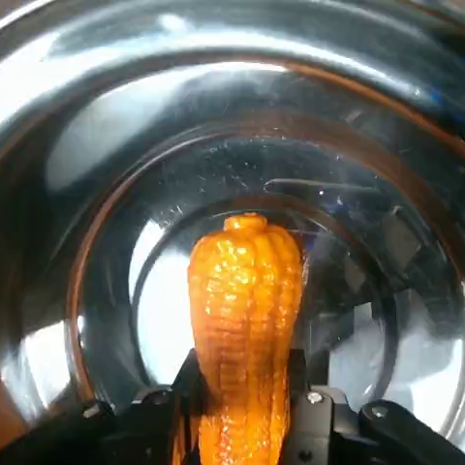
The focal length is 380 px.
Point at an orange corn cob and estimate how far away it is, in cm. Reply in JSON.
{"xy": [244, 271], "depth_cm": 11.6}
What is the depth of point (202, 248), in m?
0.126
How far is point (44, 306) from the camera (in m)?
0.175
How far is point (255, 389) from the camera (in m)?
0.127
